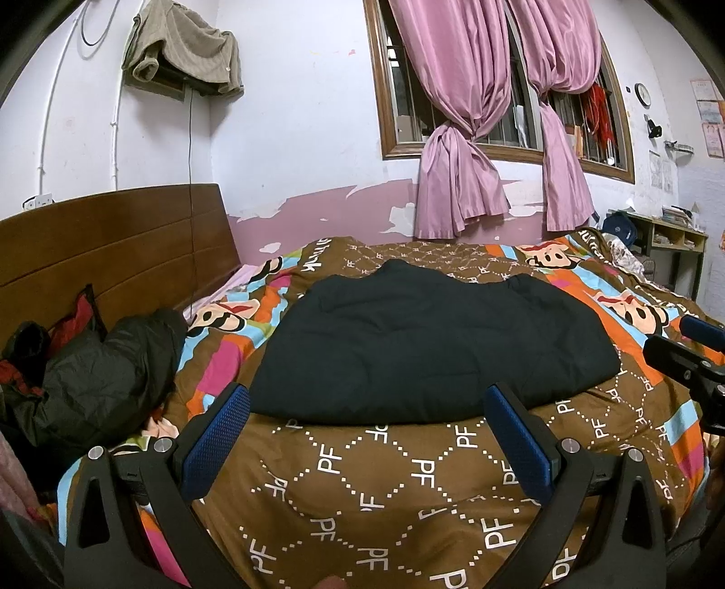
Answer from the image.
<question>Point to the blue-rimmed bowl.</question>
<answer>I can't spot any blue-rimmed bowl.</answer>
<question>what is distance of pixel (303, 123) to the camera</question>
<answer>115.6 centimeters</answer>
